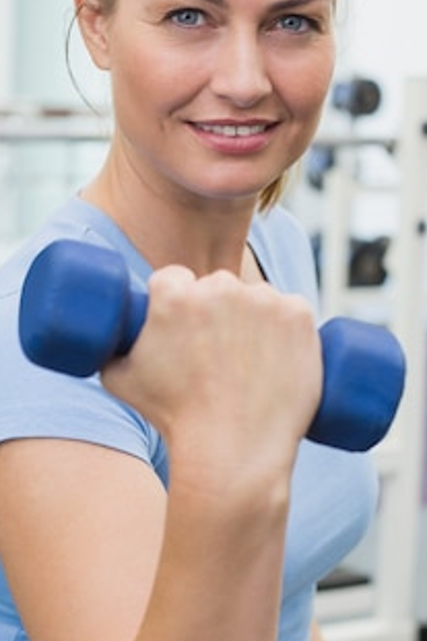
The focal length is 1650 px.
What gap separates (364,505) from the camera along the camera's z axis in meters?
1.08

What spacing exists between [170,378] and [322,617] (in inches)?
107

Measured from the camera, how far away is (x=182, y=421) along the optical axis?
66cm

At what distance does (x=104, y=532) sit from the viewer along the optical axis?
2.57 feet

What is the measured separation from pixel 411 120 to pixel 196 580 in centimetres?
267

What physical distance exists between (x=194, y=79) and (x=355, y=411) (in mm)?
341

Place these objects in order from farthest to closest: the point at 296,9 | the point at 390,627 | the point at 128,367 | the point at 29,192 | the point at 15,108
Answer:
the point at 29,192, the point at 15,108, the point at 390,627, the point at 296,9, the point at 128,367

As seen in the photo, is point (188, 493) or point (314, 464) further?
point (314, 464)

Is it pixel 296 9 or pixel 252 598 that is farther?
pixel 296 9

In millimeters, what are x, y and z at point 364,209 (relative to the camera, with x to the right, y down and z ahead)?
(719, -532, 7855)

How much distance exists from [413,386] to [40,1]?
704 centimetres

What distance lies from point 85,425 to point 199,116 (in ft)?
0.72

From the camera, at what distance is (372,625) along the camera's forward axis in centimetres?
324

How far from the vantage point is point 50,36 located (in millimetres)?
9663

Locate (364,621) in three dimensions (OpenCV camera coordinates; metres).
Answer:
(0.30, 0.60, 3.29)

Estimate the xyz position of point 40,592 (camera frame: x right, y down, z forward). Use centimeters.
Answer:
(-8, 13, 79)

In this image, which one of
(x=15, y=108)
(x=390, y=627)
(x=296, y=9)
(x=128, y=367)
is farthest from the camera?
(x=15, y=108)

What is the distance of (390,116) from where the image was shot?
310 inches

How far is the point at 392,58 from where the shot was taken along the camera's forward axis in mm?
7461

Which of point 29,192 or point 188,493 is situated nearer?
point 188,493

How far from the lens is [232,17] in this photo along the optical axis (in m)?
0.93

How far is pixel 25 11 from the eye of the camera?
32.1ft

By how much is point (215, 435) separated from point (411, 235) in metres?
2.65
